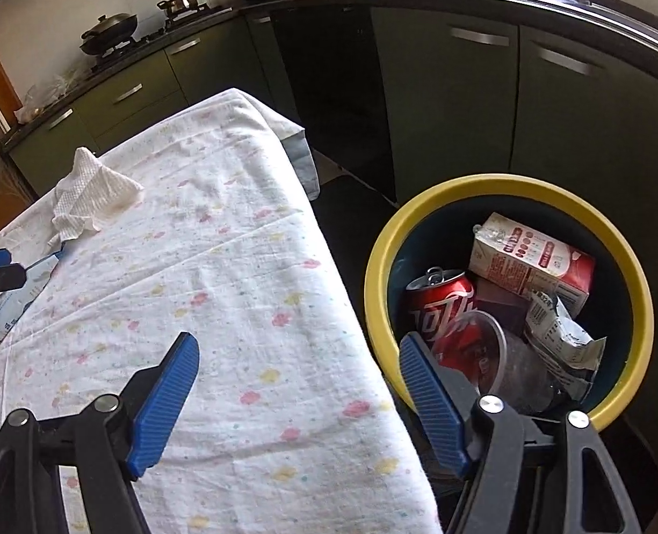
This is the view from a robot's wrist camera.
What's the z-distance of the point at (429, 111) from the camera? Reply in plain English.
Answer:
The point at (429, 111) lies at roughly 691 mm from the camera.
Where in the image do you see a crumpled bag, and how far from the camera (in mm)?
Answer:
(558, 338), 187 mm
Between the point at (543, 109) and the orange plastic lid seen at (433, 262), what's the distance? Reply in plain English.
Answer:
I'd need a view that shows the orange plastic lid, and this one doesn't.
